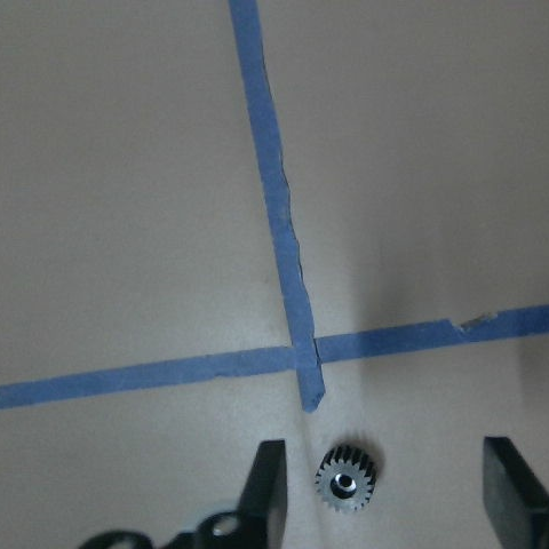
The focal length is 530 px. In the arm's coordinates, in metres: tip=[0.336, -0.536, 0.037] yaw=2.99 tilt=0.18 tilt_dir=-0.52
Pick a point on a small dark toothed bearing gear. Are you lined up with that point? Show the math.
Small dark toothed bearing gear: at (345, 475)
Going straight down, the gripper lands at: (394, 423)
Error right in the picture ≈ -0.018 m
Error up in the picture ≈ -0.019 m
Picture right, in the arm's axes = (cos(yaw), sin(yaw)) = (cos(2.99), sin(2.99)) = (-0.989, 0.151)
Picture up, in the arm's axes = (-sin(yaw), cos(yaw)) = (-0.151, -0.989)
Move = error right · picture right + error up · picture up = -0.018 · (-0.989, 0.151) + (-0.019) · (-0.151, -0.989) = (0.021, 0.016) m
Target = tip + move = (0.336, -0.536) + (0.021, 0.016) = (0.357, -0.520) m
Length of the move = √(0.021² + 0.016²) = 0.026 m
Lined up (within 0.02 m)? 0.026 ≥ 0.02, so no
